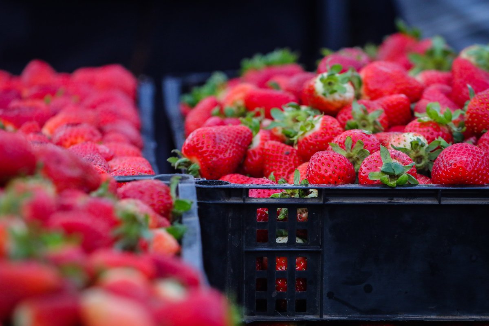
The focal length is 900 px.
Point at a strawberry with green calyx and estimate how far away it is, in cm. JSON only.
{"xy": [213, 151], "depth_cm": 55.3}
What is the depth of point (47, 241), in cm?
34.5
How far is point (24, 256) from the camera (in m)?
0.337
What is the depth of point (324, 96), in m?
0.604
